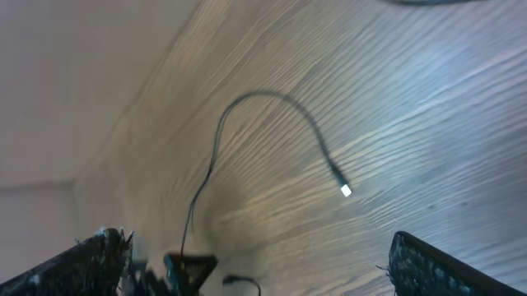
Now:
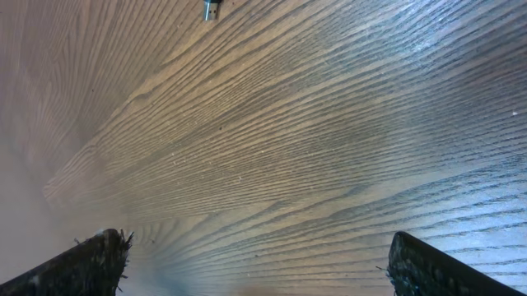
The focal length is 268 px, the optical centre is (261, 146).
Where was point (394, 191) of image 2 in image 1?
[369, 280]
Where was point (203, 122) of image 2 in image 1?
[264, 239]
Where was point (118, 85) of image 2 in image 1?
[207, 213]
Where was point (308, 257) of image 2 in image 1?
out of view
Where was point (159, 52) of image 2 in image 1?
[240, 199]
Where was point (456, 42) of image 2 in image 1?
[380, 214]
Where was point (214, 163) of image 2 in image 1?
[270, 264]
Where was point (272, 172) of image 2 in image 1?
[306, 269]
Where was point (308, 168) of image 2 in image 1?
[326, 267]
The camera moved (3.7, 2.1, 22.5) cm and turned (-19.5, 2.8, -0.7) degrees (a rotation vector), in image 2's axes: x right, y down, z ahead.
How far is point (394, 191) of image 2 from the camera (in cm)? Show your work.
In image 1: (369, 280)
Lens distortion: small
With the camera's turn undone = (369, 280) rotated by (19.5, -2.8, 0.7) degrees = (343, 179)
Disparity in x = 343 - 394 = -51 px
Pixels from centre = 343 - 261 = 82 px
Depth = (focal length * move right - pixels from centre * move ahead) / disparity = (268 * 3.7 - 82 * 22.5) / (-51) = (991.6 - 1845) / (-51) = -853.4 / (-51) = 16.7 cm
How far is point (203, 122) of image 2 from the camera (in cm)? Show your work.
In image 1: (264, 239)
Lens distortion: small
With the camera's turn undone = (264, 239) rotated by (19.5, -2.8, 0.7) degrees = (250, 144)
Disparity in x = 250 - 203 = 47 px
Pixels from centre = 250 - 261 = -11 px
Depth = (focal length * move right - pixels from centre * move ahead) / disparity = (268 * 3.7 - (-11) * 22.5) / 47 = (991.6 - (-247.5)) / 47 = 1239.1 / 47 = 26.4 cm
